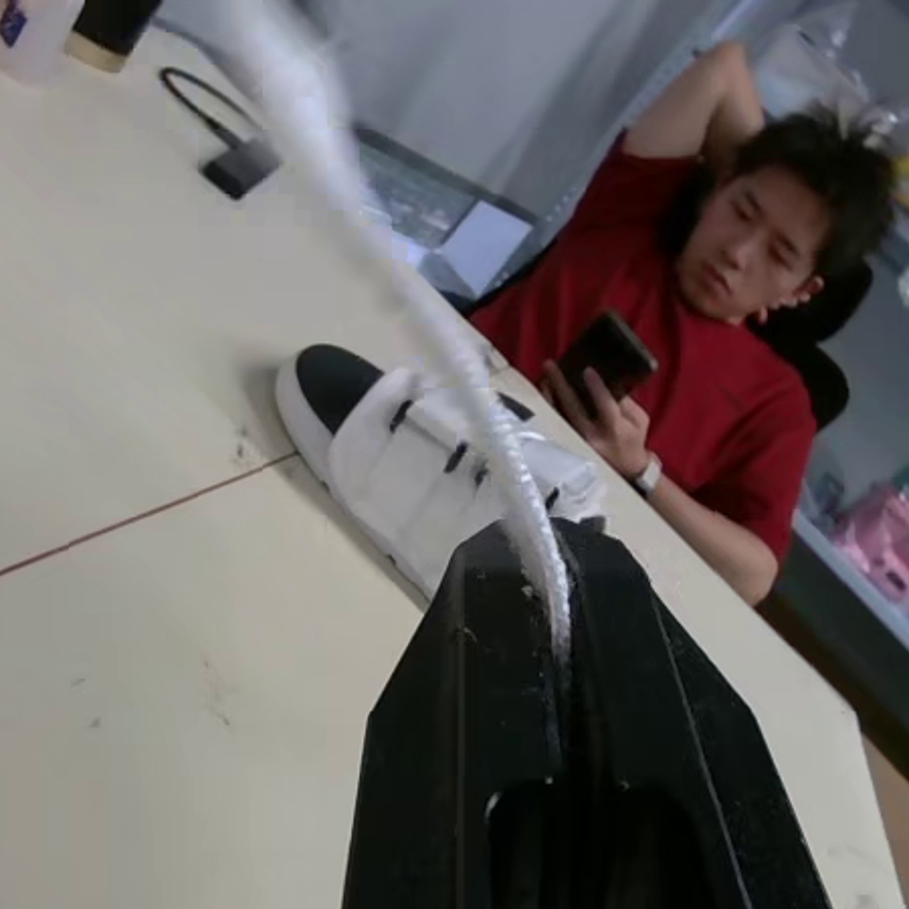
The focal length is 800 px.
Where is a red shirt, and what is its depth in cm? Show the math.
Pixel: (732, 425)
Opposite edges: (563, 229), (813, 438)
Size in the image = sqrt((813 - 563)^2 + (438 - 229)^2) = 326 px
Real size ≈ 40.2 cm
Distance = focal length * real size / size in the image = 800 * 40.2 / 326 = 98.7 cm
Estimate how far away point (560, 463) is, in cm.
30.8
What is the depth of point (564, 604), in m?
0.074
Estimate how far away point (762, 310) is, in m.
0.940
